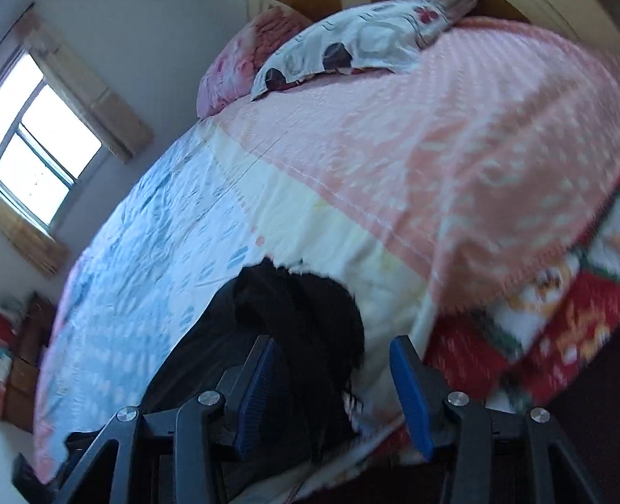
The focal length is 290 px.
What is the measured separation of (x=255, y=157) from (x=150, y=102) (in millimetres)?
2013

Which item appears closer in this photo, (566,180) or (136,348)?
(566,180)

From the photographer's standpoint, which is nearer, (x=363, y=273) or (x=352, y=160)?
(x=363, y=273)

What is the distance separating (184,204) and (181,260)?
0.701 ft

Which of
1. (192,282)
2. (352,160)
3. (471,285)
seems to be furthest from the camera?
(192,282)

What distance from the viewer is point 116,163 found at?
1.90m

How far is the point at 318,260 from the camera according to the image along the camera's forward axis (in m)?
0.19

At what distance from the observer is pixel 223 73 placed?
0.98m

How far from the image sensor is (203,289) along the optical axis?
0.957 feet

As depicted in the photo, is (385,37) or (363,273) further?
(385,37)

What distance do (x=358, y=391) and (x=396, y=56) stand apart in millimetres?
481

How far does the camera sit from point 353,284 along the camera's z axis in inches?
6.18

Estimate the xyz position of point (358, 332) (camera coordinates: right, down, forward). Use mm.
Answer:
(24, 40, 141)

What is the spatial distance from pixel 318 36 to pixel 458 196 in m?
0.58

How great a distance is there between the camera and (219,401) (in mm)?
74

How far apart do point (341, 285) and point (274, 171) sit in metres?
0.26

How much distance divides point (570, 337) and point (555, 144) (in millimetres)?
133

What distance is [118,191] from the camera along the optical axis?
6.545 ft

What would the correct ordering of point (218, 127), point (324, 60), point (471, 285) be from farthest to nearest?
point (218, 127) > point (324, 60) > point (471, 285)

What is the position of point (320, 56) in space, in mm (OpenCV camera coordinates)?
(15, -428, 529)

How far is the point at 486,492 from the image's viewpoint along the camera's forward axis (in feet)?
0.12

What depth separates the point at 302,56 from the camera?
1.890 feet

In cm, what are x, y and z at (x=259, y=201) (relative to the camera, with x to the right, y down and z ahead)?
(-5.9, -5.9, 33.2)
